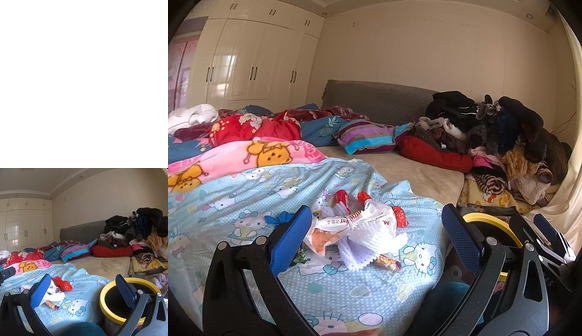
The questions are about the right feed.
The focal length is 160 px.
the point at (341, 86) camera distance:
209.6 centimetres
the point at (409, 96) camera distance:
164.2 centimetres
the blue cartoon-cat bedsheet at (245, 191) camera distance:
34.8 centimetres
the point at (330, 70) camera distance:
239.1 centimetres
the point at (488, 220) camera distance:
41.5 centimetres
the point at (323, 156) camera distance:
69.5 centimetres
